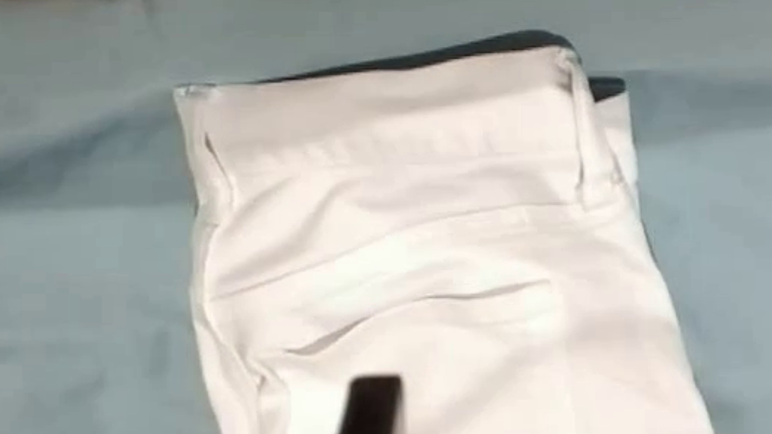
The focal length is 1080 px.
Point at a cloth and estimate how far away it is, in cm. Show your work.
Pixel: (418, 236)
Edge pixels: (208, 396), (679, 342)
Size in pixels = √((679 - 208)² + (396 - 342)²) = 474 px
Actual size ≈ 21.0 cm
Depth = focal length × actual size / size in pixels = 1080 × 21.0 / 474 = 47.8 cm
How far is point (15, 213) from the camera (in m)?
0.486
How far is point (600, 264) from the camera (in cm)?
44.7
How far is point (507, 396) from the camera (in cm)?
46.7
